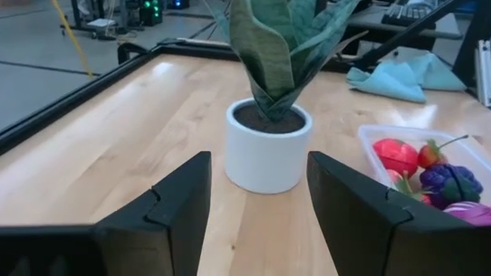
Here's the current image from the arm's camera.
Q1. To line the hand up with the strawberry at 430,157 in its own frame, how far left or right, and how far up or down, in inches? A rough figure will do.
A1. 8in right; 4in down

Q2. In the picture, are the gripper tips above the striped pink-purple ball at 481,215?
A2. yes

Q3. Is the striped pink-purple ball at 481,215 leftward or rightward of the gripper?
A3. right

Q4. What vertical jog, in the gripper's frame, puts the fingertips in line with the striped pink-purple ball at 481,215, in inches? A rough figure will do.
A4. 4in down

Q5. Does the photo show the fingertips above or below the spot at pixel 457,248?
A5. above

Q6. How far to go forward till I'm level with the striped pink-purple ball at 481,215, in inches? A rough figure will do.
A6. 4in

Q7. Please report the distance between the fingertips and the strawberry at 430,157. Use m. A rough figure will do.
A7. 0.30m

